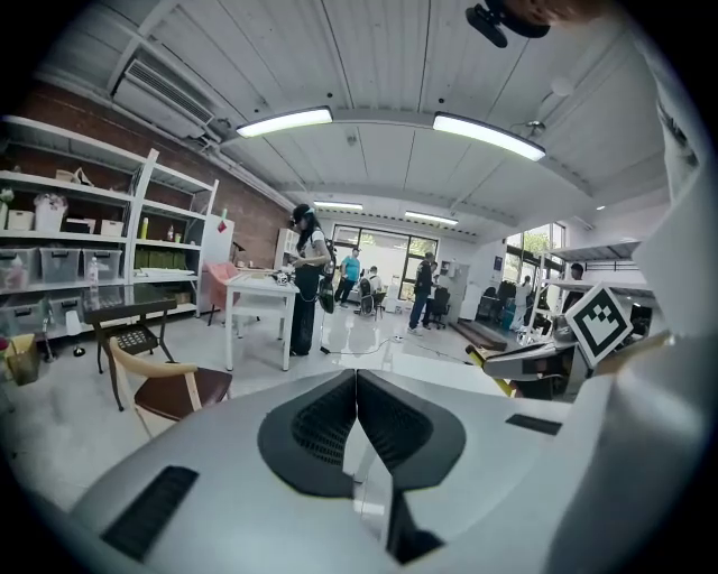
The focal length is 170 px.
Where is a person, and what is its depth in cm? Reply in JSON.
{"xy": [305, 279], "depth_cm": 163.3}
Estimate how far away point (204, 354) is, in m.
1.253
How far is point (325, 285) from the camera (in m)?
1.835
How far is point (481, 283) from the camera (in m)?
4.495
